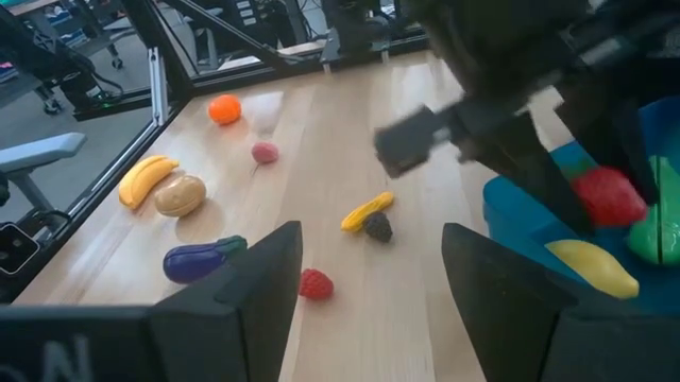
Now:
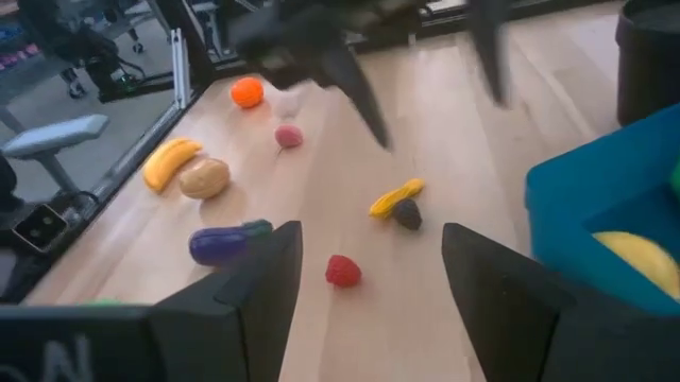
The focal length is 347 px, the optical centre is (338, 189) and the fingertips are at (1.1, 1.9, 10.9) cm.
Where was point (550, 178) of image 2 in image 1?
[505, 192]
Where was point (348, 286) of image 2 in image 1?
[321, 299]
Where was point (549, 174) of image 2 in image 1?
[503, 188]
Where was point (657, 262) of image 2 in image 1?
[605, 269]
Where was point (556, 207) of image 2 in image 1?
[509, 219]
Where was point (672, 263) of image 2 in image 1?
[620, 269]
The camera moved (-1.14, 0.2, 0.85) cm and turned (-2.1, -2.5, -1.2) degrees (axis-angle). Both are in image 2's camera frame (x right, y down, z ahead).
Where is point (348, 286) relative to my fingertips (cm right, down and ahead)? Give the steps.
Same point in image 1: (321, 299)
Lens distortion: small
Without the rotation = (321, 299) rotated by (2.1, 2.5, 1.2) degrees = (334, 285)
Parallax in x = 334 - 348 = -14 px
Pixels from centre = 334 - 338 = -4 px
Depth = (focal length * move right - pixels from centre * move ahead) / parallax = (347 * (-1.14) - (-4) * 0.85) / (-14) = (-395.58 - (-3.4)) / (-14) = -392.18 / (-14) = 28.0 cm
Right of the camera = (x - centre x) * depth / focal length = (348 - 338) * 28.0 / 347 = 0.8 cm
Down from the camera = (y - centre y) * depth / focal length = (286 - 189) * 28.0 / 347 = 7.8 cm
Offset = (right, down, depth) - fingertips = (0.8, 7.8, 28.0) - (1.1, 1.9, 10.9) = (-0.3, 5.9, 17.1) cm
Between the fingers? no
